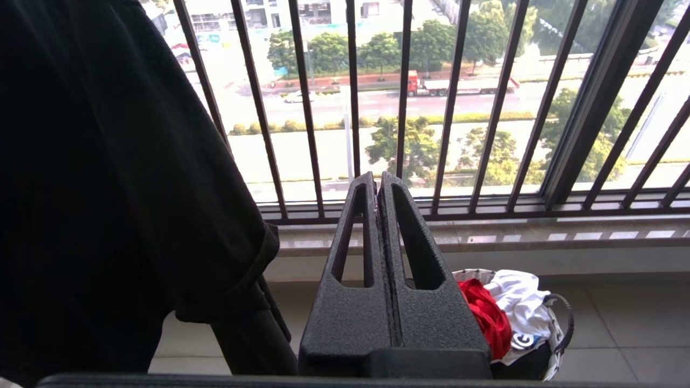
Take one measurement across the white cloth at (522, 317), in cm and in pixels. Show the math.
Physical size ≈ 20.6 cm
Edges: (513, 271), (530, 351)
Apparent size = √((530 − 513)² + (351 − 271)²) = 82 px
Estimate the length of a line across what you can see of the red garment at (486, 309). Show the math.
Physical size ≈ 19.6 cm
Edges: (472, 278), (506, 352)
Apparent size = √((506 − 472)² + (352 − 278)²) = 81 px
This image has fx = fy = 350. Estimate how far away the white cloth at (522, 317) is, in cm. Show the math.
Depth = focal length × physical size ÷ apparent size = 350 × 20.6 ÷ 82 = 87.9 cm
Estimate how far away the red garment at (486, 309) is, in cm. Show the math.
Depth = focal length × physical size ÷ apparent size = 350 × 19.6 ÷ 81 = 84.7 cm
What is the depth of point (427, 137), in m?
1.00
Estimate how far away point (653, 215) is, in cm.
114.4
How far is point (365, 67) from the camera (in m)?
0.85
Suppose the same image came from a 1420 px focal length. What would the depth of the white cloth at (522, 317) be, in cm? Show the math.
Depth = focal length × physical size ÷ apparent size = 1420 × 20.6 ÷ 82 = 356.7 cm
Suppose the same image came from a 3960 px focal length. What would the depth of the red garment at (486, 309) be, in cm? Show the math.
Depth = focal length × physical size ÷ apparent size = 3960 × 19.6 ÷ 81 = 958.2 cm
